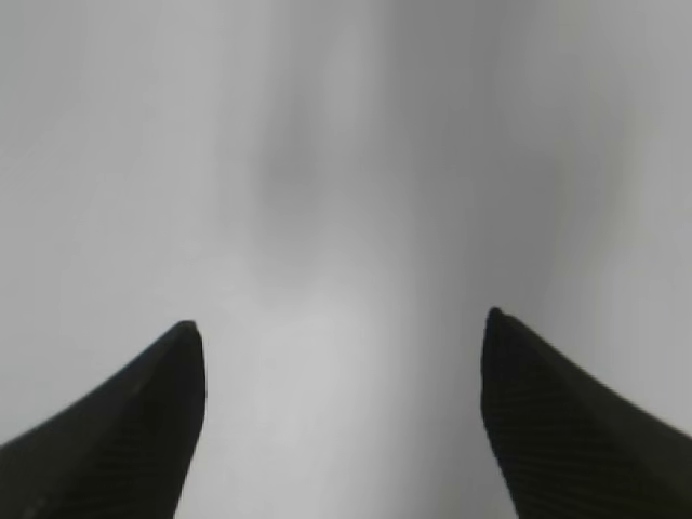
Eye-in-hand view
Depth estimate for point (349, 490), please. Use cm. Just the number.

20.4

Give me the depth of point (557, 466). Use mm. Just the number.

85

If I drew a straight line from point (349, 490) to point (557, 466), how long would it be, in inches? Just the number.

5.4

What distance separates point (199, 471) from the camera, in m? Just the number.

0.206

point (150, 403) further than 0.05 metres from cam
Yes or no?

Yes.

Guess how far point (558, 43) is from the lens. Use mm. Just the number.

184

